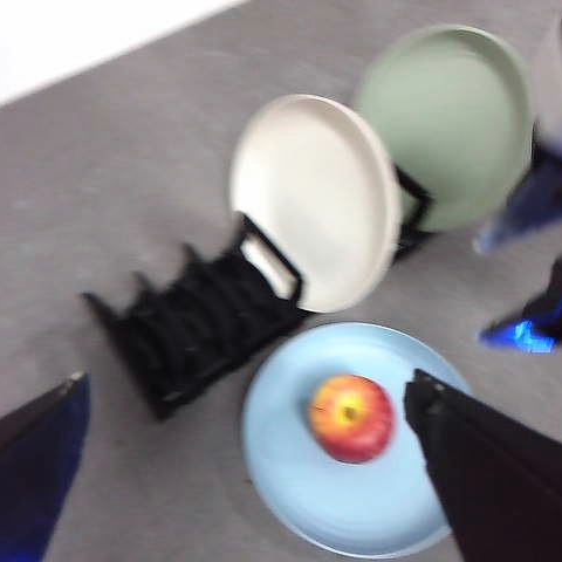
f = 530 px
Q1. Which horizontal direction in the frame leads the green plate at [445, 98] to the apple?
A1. left

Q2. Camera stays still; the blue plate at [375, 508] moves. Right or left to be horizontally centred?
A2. left

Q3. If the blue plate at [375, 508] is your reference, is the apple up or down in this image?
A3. up

